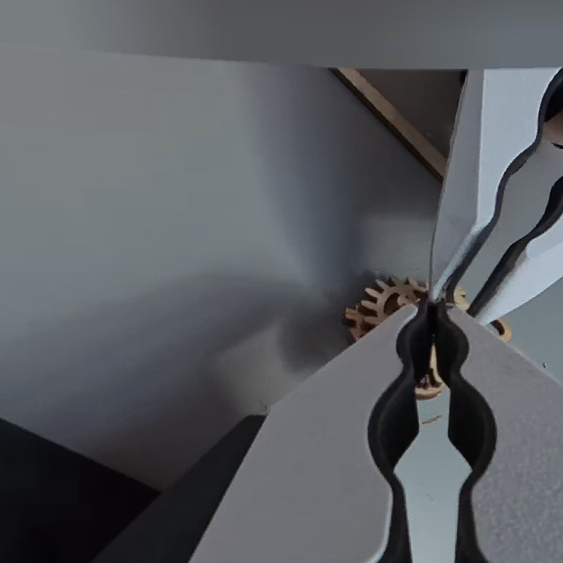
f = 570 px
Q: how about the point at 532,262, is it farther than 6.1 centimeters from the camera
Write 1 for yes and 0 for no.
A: 1
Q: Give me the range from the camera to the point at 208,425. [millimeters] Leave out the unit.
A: 140
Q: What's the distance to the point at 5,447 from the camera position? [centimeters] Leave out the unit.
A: 10.4
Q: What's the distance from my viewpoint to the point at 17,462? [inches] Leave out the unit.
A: 4.1
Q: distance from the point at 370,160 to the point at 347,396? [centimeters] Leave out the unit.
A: 11.3
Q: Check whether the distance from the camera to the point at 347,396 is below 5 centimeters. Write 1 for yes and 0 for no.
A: 0
